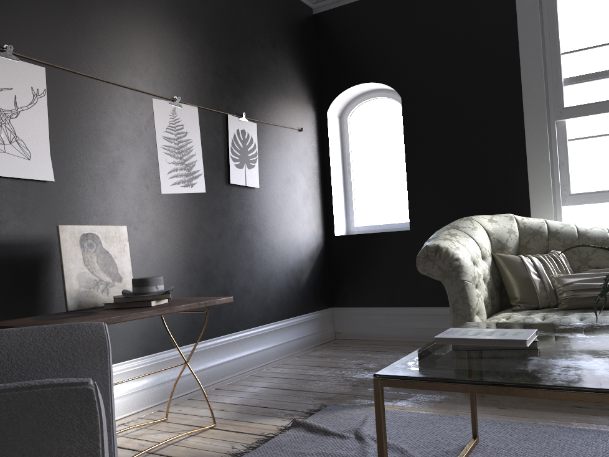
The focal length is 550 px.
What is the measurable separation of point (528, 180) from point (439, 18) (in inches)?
68.9

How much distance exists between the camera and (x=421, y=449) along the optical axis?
2.50 metres

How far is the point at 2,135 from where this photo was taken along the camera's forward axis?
2.88 meters

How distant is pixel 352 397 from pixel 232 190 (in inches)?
76.8

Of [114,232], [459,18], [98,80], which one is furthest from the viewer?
[459,18]

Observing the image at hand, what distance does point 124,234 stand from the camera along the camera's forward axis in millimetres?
3152

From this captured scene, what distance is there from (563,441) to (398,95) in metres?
4.06

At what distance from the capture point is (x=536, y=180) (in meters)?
4.69

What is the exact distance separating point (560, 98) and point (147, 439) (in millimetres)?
4083

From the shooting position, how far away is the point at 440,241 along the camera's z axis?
12.1ft

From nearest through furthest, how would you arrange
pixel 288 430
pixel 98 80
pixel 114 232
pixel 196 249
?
pixel 288 430
pixel 114 232
pixel 98 80
pixel 196 249

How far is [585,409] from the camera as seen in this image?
116 inches

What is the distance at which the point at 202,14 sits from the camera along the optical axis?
14.3 ft

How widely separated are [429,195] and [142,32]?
2.93 metres

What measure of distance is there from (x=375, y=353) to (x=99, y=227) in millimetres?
2766

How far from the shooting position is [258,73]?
4971 mm

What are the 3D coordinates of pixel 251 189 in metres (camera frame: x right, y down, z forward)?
(-0.46, -0.33, 4.74)

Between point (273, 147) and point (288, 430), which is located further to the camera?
point (273, 147)

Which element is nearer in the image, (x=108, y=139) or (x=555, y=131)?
(x=108, y=139)

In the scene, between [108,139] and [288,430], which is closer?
[288,430]

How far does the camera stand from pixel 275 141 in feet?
16.8

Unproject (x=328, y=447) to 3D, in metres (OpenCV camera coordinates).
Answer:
(0.11, 1.04, 2.59)

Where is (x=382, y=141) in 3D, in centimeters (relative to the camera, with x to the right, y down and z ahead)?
(83, -93, 592)
